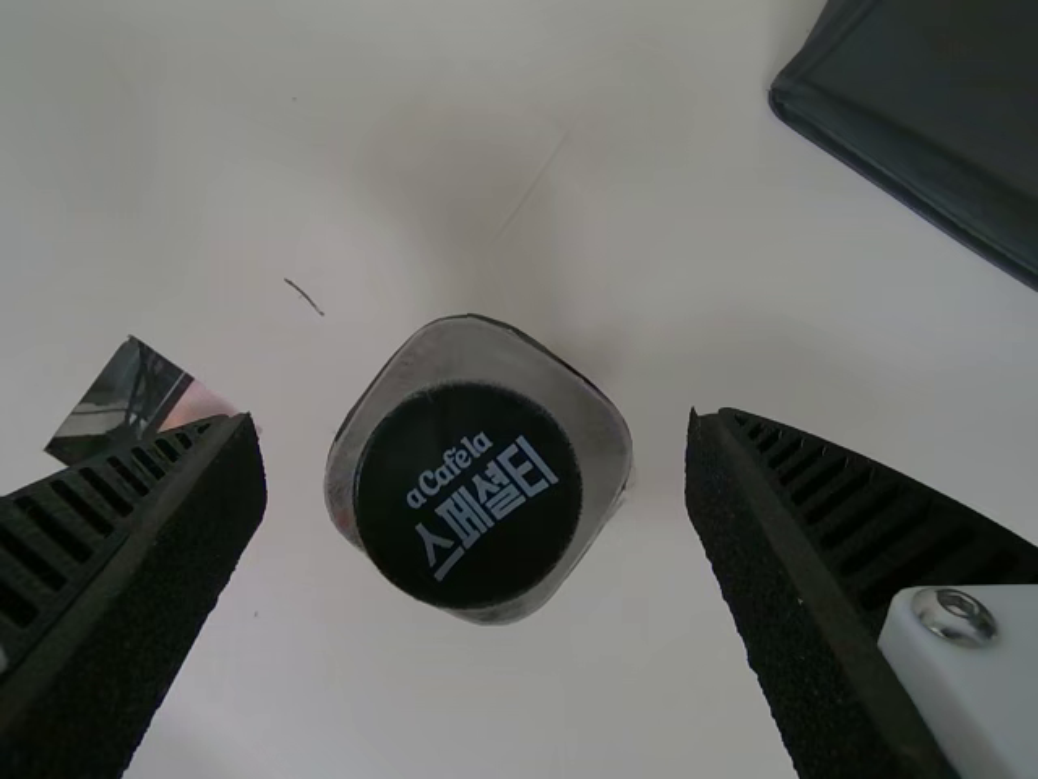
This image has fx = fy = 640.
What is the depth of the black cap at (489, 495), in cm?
10.8
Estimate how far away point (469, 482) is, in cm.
10.6
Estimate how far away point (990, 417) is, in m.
0.277
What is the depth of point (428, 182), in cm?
27.3
